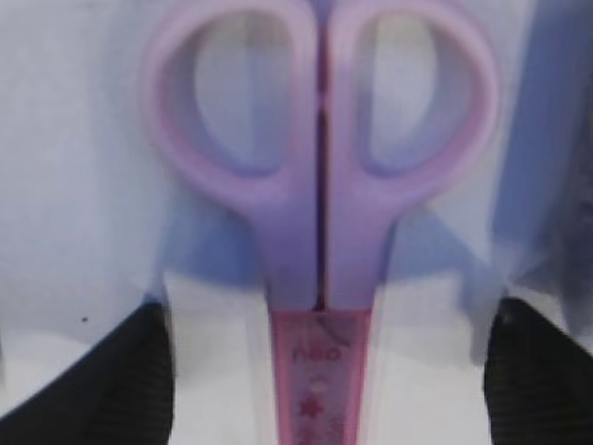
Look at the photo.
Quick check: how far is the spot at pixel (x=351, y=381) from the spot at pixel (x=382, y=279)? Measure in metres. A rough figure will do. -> roughly 0.02 metres
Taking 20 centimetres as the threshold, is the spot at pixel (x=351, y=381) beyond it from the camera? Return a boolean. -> false
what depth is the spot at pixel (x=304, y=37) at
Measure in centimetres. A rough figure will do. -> roughly 9 centimetres
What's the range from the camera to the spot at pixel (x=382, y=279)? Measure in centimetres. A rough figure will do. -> roughly 12 centimetres
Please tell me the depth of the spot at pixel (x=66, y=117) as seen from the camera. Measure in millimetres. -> roughly 101 millimetres
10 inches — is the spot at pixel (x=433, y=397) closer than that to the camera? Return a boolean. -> true
